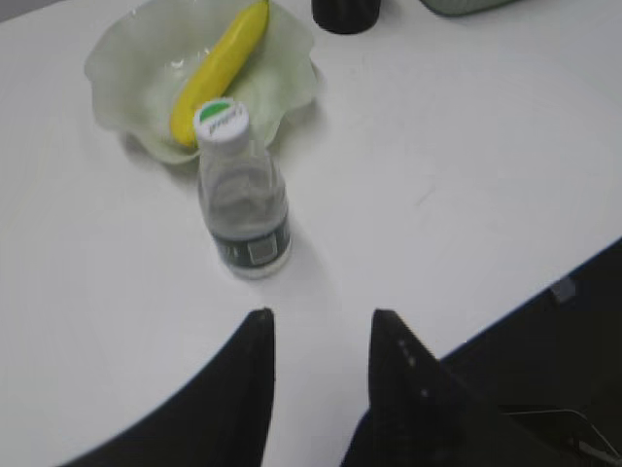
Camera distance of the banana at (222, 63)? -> 453 millimeters.
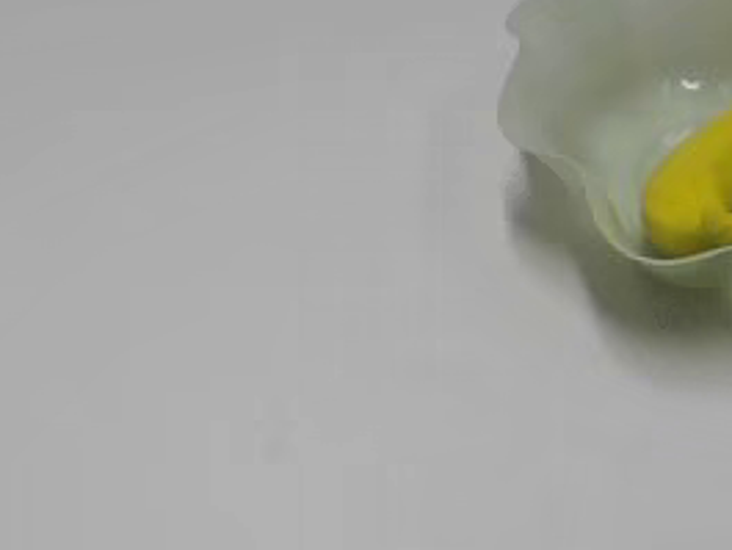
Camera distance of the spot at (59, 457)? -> 446 millimeters.
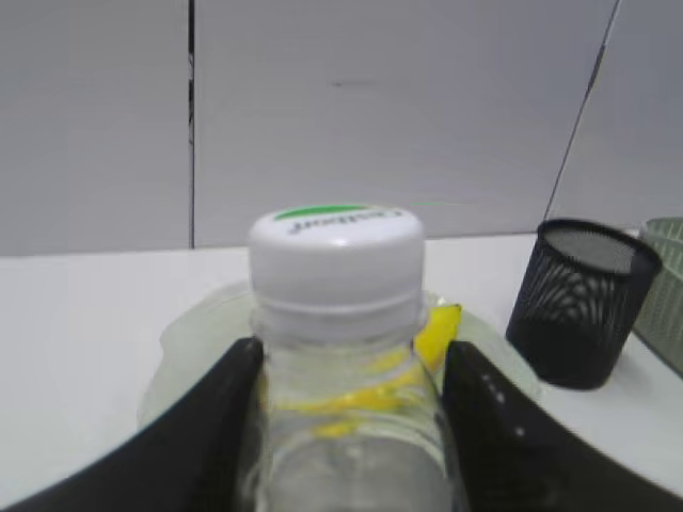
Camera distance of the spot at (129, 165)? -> 432 millimeters.
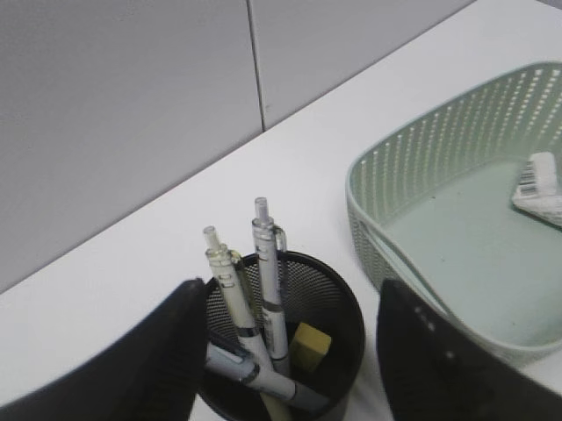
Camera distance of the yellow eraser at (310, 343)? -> 223 millimeters.
